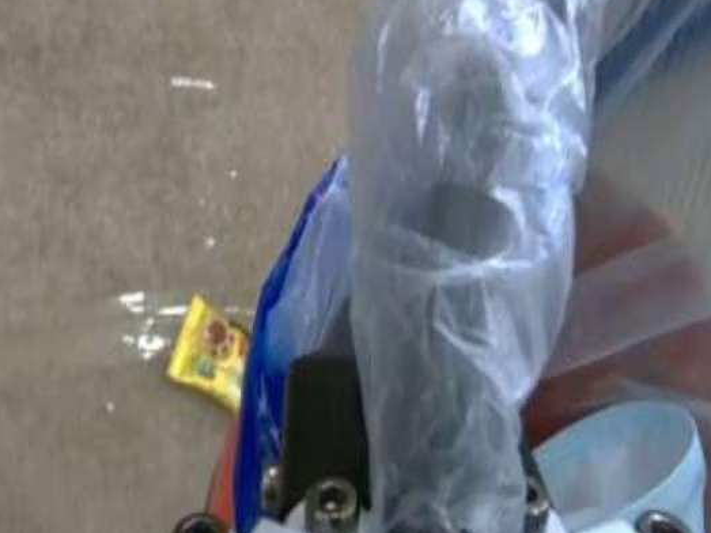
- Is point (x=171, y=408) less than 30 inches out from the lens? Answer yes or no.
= Yes.
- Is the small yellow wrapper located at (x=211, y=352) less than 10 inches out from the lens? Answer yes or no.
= No.
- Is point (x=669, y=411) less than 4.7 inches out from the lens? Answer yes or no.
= No.
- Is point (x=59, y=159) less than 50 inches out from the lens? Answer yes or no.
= Yes.
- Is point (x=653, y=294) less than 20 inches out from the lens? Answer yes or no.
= Yes.
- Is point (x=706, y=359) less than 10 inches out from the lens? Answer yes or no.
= Yes.
